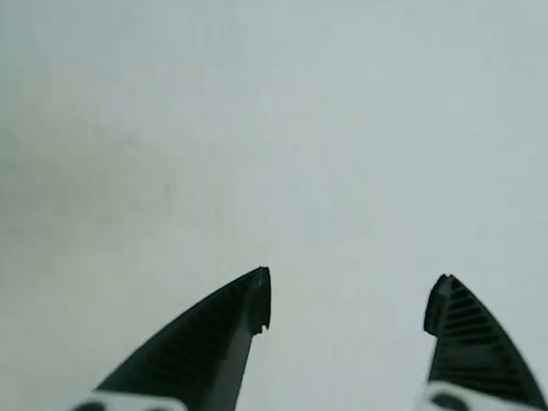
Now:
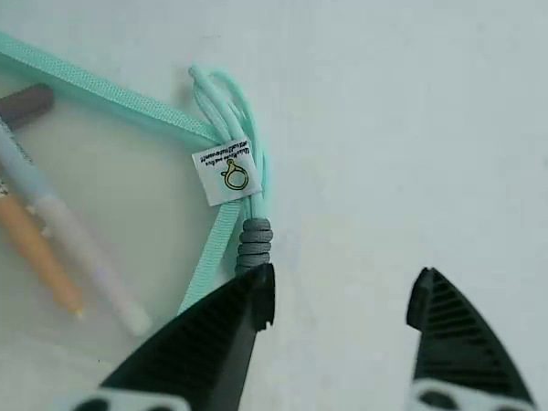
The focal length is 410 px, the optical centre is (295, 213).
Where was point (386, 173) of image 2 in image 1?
[317, 159]
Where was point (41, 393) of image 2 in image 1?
out of view
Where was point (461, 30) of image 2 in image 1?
[392, 21]
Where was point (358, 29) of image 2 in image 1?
[292, 19]
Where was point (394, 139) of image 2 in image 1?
[325, 126]
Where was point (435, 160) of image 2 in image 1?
[363, 146]
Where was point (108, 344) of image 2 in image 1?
[48, 321]
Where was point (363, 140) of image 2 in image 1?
[295, 127]
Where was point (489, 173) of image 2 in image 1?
[413, 158]
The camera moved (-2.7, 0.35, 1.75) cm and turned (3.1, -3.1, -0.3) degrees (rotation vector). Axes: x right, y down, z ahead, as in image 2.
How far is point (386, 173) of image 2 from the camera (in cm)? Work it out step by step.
Same point in image 1: (317, 159)
Lens distortion: small
With the camera's turn undone = (317, 159) rotated by (-3.1, 3.1, 0.3) degrees = (339, 181)
Parallax in x = 339 - 386 = -47 px
Pixels from centre = 339 - 295 = 44 px
Depth = (focal length * move right - pixels from centre * move ahead) / parallax = (410 * (-2.7) - 44 * 1.75) / (-47) = (-1107 - 77) / (-47) = -1184 / (-47) = 25.2 cm
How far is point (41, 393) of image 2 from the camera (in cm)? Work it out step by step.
Same point in image 1: out of view, so can't triangulate
Depth ≈ 20.2 cm
